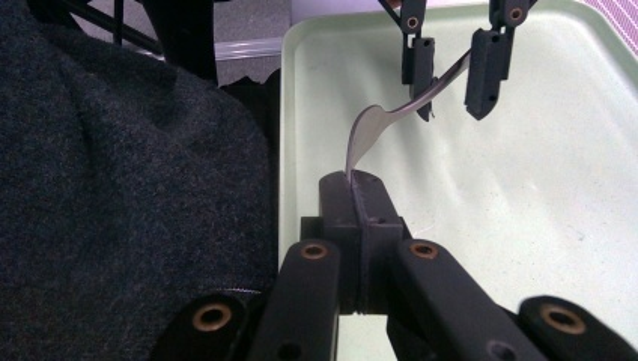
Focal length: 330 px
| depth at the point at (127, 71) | 27.6cm |
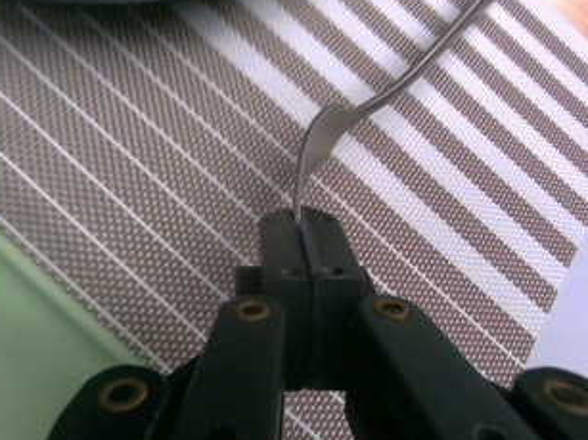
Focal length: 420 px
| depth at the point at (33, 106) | 11.4cm |
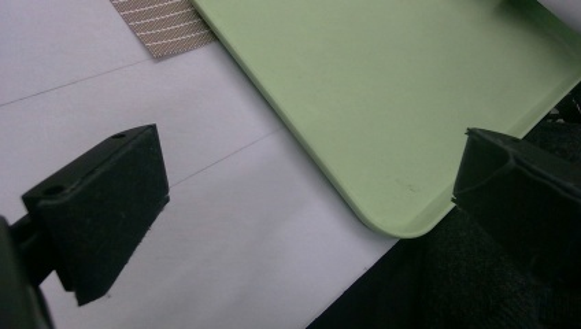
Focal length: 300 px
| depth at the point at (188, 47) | 22.0cm |
